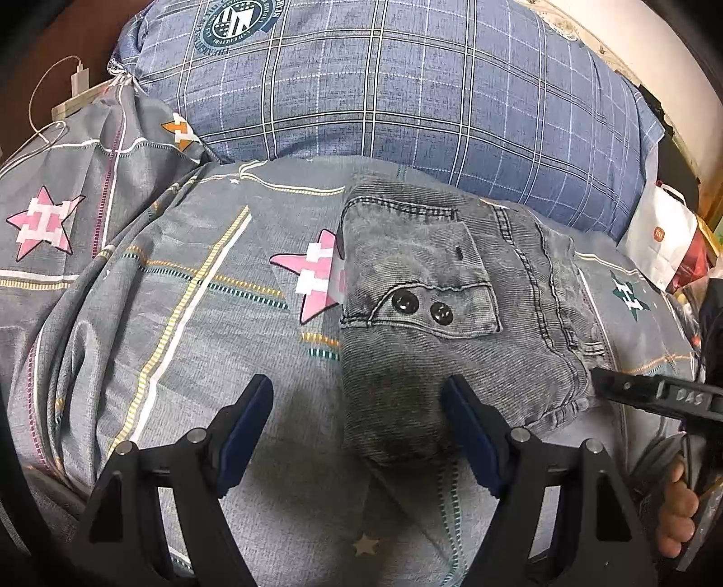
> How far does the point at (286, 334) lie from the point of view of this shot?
17.9cm
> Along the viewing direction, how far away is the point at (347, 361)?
14.1cm
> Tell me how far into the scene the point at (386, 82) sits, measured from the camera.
33.5cm
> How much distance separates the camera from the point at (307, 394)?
15.4cm
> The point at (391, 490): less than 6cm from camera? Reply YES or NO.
NO
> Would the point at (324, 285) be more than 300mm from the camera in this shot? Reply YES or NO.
NO
